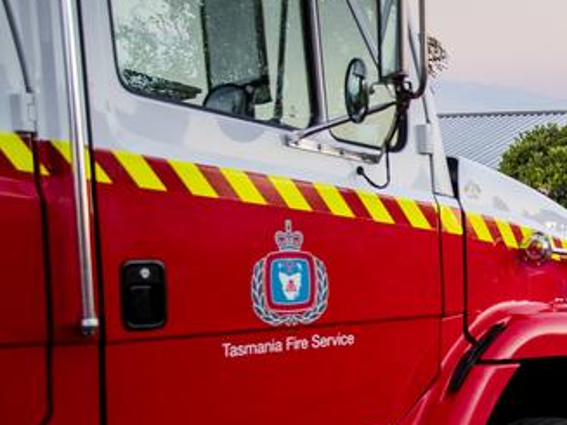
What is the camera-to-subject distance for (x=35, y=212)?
116 inches

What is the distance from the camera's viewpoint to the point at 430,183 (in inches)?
154

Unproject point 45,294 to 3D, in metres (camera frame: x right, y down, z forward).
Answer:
(-0.54, 0.18, 2.96)

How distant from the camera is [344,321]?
3.59 m

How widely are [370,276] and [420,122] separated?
532mm

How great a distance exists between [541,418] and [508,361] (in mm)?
360

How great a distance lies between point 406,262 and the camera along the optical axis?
376cm

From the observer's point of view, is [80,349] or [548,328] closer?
[80,349]

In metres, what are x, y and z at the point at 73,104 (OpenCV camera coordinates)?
(-0.48, -0.25, 3.03)

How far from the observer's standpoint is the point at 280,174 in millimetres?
3486

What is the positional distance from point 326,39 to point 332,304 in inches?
29.1

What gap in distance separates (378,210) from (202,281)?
0.68 metres

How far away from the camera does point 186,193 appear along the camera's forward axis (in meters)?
3.24

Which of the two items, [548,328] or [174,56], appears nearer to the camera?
[174,56]

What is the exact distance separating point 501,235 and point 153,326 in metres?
1.41

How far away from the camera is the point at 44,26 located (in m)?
3.07

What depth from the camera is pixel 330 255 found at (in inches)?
140

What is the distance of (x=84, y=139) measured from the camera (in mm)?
3049

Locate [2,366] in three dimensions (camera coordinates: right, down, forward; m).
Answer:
(-0.62, 0.34, 2.89)

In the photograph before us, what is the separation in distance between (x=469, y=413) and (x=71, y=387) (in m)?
1.29

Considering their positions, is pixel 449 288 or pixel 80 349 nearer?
pixel 80 349
